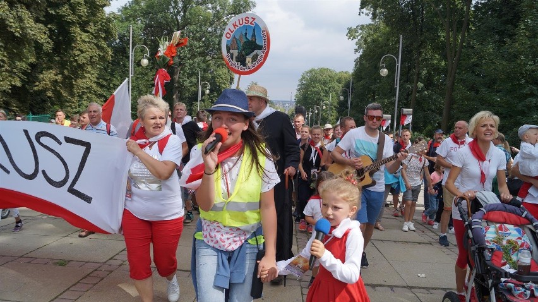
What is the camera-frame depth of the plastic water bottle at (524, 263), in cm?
338.7
